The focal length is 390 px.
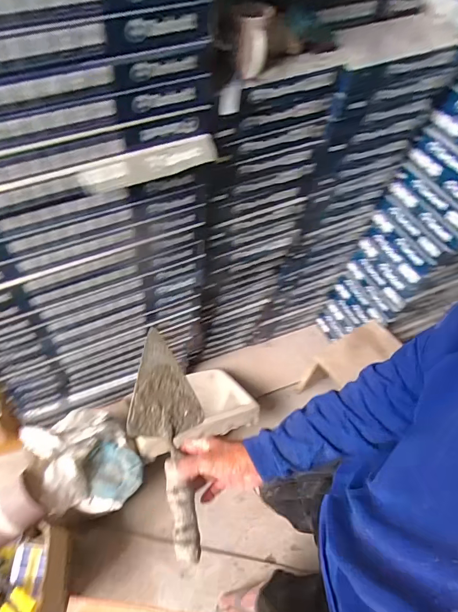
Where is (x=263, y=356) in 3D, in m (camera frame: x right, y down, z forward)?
(0.139, 0.236, 1.713)

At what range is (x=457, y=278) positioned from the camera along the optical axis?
58.18 inches

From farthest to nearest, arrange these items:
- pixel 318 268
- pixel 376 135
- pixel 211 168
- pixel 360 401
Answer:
pixel 318 268 → pixel 376 135 → pixel 211 168 → pixel 360 401

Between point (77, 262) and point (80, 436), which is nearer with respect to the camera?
point (77, 262)

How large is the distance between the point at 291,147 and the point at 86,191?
524 millimetres

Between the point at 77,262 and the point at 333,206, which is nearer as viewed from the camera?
the point at 77,262

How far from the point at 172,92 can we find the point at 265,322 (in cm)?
98.2

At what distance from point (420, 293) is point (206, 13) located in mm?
1091

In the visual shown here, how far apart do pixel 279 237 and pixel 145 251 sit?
1.476ft

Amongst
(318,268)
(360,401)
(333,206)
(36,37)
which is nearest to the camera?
(360,401)

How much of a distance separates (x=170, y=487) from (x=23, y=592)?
0.714 metres

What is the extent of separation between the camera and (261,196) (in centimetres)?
109.5

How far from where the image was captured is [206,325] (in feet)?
4.533

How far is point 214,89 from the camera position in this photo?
2.690 ft

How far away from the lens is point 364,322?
160.2 cm

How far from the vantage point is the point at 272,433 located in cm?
47.8

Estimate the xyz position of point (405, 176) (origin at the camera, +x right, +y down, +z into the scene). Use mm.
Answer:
(519, -371, 1358)

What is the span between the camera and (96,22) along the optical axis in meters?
0.626

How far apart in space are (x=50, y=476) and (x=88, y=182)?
0.758 metres

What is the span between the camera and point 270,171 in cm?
105.7

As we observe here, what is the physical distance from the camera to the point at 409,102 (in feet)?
3.750

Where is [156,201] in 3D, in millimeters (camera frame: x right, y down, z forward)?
(-168, -218, 882)

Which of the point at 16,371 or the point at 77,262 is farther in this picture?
the point at 16,371
